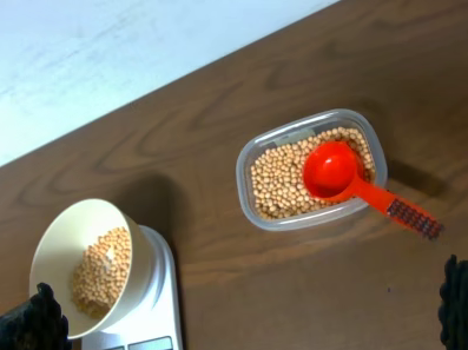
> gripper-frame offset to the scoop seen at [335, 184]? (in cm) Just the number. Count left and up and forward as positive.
-10.1, -11.0, 29.6
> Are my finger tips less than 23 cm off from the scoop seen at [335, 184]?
no
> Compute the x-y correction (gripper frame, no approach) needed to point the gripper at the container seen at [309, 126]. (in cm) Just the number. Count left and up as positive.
-7.7, -6.2
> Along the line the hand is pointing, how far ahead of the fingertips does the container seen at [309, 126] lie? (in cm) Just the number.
34.6
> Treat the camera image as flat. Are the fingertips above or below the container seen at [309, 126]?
below
